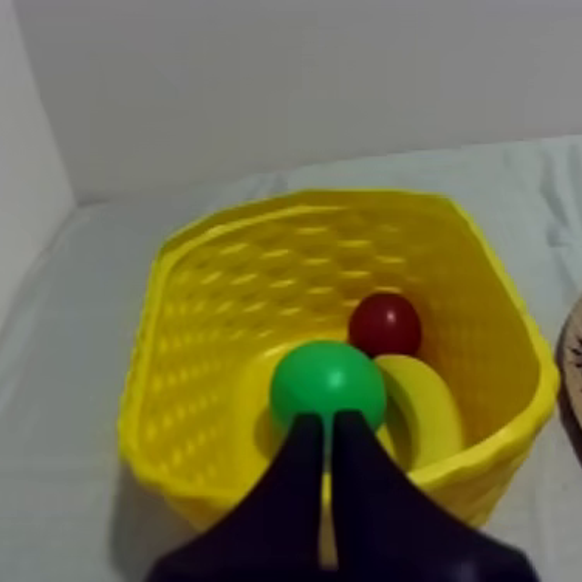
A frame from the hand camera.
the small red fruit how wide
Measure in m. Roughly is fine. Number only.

0.05

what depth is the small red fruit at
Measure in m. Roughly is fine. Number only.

0.38

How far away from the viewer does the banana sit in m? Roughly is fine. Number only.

0.33

